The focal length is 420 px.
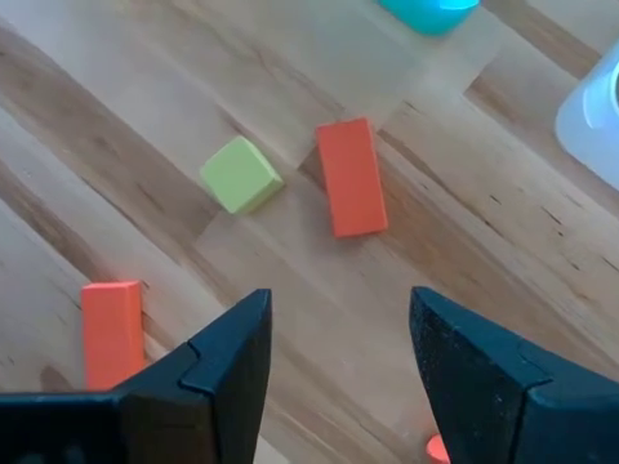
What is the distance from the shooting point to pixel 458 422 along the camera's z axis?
0.079m

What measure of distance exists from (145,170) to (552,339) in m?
0.251

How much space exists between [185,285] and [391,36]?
0.186 meters

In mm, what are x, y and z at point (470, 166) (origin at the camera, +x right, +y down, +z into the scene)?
(89, -36, 232)

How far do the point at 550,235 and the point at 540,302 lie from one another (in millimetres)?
37

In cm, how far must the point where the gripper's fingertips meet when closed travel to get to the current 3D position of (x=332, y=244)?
13.1

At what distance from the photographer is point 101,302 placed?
0.238 meters

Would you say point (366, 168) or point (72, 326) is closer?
point (366, 168)

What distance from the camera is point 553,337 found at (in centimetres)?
22.8

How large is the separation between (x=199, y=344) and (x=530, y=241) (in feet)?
0.689

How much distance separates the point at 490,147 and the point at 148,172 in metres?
0.197

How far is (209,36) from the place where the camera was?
246 mm

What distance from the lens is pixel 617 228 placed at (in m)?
0.224

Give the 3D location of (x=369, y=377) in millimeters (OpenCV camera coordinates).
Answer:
(34, 83, 238)

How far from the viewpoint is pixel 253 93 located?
24.3cm

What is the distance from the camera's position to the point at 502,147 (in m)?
0.230

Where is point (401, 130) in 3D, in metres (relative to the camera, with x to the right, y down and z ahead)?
(0.052, -0.057, 0.235)

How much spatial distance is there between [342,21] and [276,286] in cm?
15.7

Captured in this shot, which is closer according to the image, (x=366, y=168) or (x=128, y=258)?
(x=366, y=168)

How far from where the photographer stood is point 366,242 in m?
0.238

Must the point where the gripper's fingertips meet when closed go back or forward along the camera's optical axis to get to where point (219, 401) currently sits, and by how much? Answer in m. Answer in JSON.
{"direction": "back", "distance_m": 0.048}

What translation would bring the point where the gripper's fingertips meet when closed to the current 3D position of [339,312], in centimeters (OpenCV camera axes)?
(0.8, 2.7, 13.0)

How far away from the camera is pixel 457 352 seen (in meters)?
0.078

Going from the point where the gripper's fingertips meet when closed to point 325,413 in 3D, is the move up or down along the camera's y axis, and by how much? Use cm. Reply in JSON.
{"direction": "down", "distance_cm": 8.5}
